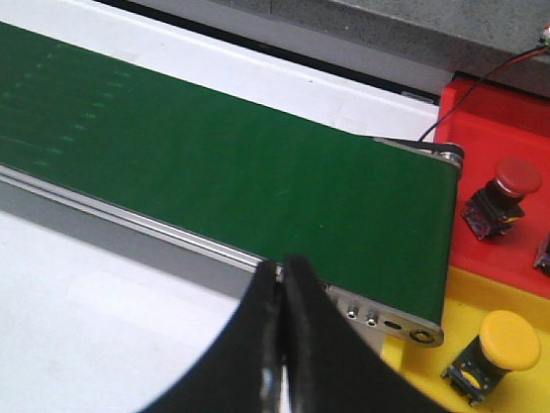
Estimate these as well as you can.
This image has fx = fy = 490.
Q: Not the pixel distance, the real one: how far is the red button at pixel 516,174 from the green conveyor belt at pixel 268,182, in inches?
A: It's about 8.1 inches.
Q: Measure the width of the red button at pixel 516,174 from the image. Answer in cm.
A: 3.7 centimeters wide.
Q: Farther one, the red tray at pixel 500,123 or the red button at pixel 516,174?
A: The red tray is further.
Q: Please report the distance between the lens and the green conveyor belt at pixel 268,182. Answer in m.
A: I'd estimate 0.381 meters.
